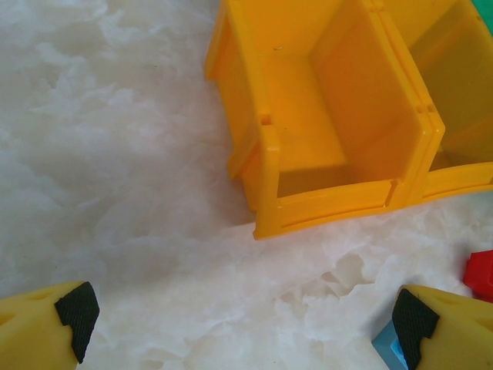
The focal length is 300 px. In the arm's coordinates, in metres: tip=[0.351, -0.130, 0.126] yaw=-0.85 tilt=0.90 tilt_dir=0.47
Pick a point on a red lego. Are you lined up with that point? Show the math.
Red lego: at (478, 277)
Going straight down, the gripper lands at: (190, 307)
Gap right in the image ~ 0.233 m
Gap up in the image ~ 0.026 m
Image right, in the arm's axes = (cos(yaw), sin(yaw)) = (cos(-0.85), sin(-0.85)) = (0.660, -0.751)
Image up, in the arm's axes = (-sin(yaw), cos(yaw)) = (0.751, 0.660)
Move = gap right * image right + gap up * image up = 0.233 * (0.660, -0.751) + 0.026 * (0.751, 0.660) = (0.173, -0.158) m
Target = tip + move = (0.351, -0.130) + (0.173, -0.158) = (0.524, -0.288) m
Length of the move = sqrt(0.173**2 + (-0.158)**2) = 0.234 m
Lined up (within 0.02 m)? 0.234 >= 0.02, so no
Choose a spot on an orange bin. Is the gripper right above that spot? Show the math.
Orange bin: at (336, 125)
Going straight down, the gripper lands at: (190, 307)
Gap right in the image ~ 0.118 m
Gap up in the image ~ 0.154 m
Image right, in the arm's axes = (cos(yaw), sin(yaw)) = (cos(-0.85), sin(-0.85)) = (0.660, -0.751)
Image up, in the arm's axes = (-sin(yaw), cos(yaw)) = (0.751, 0.660)
Move = gap right * image right + gap up * image up = 0.118 * (0.660, -0.751) + 0.154 * (0.751, 0.660) = (0.194, 0.013) m
Target = tip + move = (0.351, -0.130) + (0.194, 0.013) = (0.545, -0.117) m
Length of the move = sqrt(0.194**2 + 0.013**2) = 0.194 m
Lined up (within 0.02 m)? 0.194 >= 0.02, so no
